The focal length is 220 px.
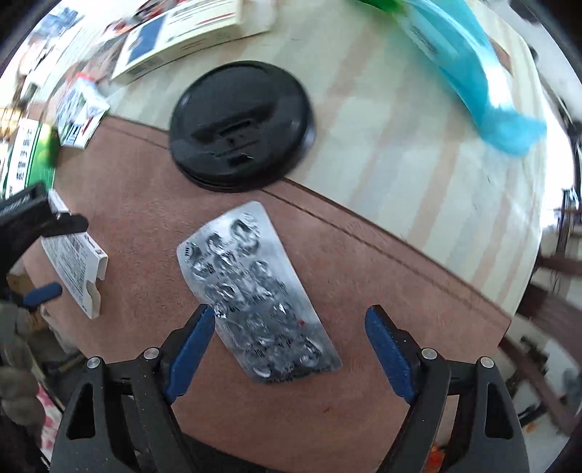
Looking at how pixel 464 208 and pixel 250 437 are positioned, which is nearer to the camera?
pixel 464 208

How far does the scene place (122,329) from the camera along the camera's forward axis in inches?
6.23

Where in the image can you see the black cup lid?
(242, 126)

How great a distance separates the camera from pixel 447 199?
112 mm

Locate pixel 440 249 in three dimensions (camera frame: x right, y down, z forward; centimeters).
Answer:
(9.2, 0.2, 11.5)

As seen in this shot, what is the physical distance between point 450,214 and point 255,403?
194 mm

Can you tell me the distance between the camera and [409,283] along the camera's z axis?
119 millimetres

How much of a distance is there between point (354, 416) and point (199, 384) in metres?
0.13

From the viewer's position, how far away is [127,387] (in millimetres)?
42

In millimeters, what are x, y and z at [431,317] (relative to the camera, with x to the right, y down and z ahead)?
(93, 46, 120)

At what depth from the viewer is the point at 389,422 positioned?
13.7 centimetres

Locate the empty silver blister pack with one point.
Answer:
[255,291]

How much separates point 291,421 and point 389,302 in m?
0.13

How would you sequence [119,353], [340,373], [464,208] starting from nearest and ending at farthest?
[464,208] → [340,373] → [119,353]

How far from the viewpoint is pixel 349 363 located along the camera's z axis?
131mm

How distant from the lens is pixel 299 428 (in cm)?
14.6

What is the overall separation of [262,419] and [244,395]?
0.03 metres

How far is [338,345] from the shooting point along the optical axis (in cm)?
13.0

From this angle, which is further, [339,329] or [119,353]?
[119,353]
